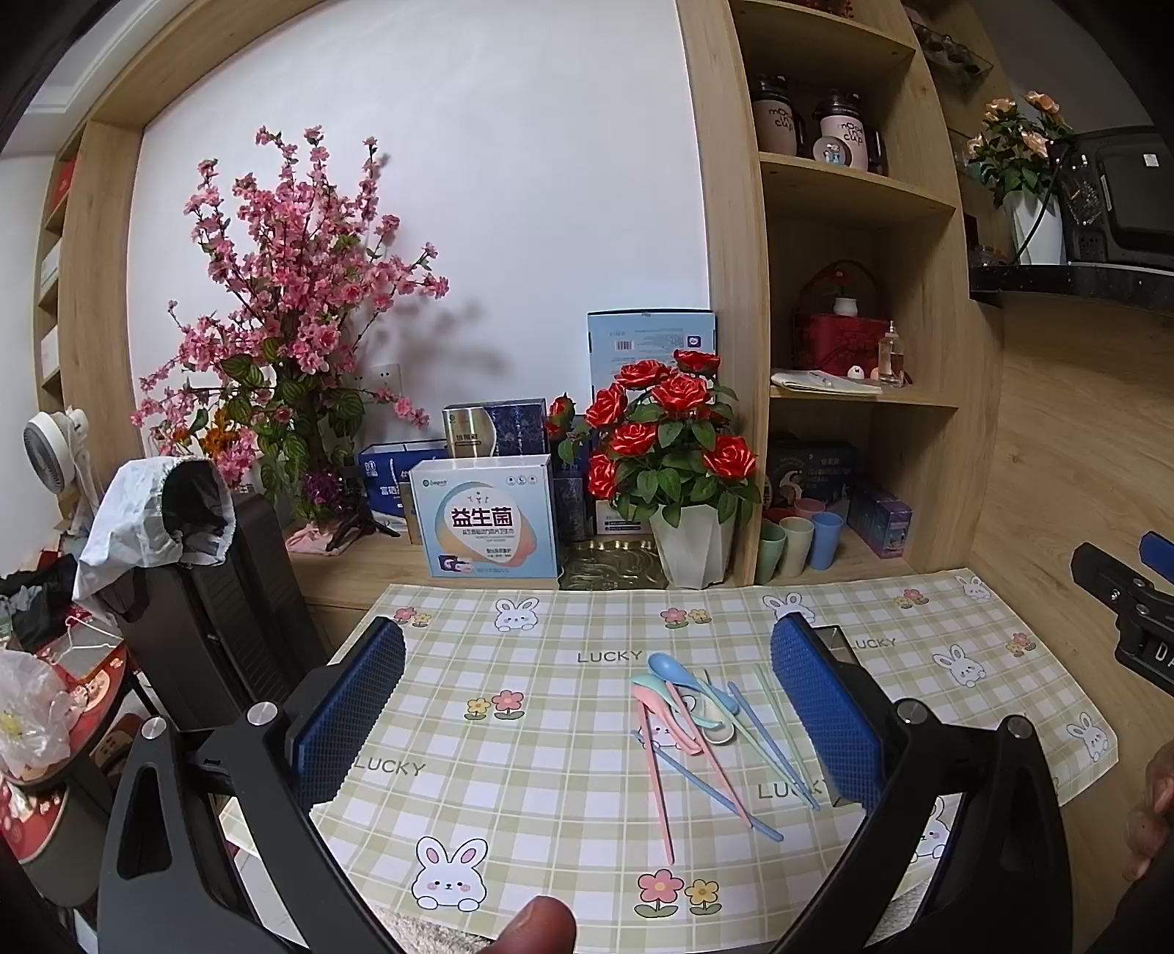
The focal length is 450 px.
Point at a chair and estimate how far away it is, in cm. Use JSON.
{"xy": [221, 588], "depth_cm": 57.5}
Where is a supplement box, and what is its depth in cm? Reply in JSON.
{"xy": [489, 518], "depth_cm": 84.6}
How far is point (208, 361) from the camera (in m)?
0.728
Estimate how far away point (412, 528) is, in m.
1.037
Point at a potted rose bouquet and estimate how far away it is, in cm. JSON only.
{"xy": [676, 441], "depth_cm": 63.7}
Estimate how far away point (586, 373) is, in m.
1.021
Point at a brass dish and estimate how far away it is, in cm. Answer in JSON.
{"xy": [610, 562], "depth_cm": 93.1}
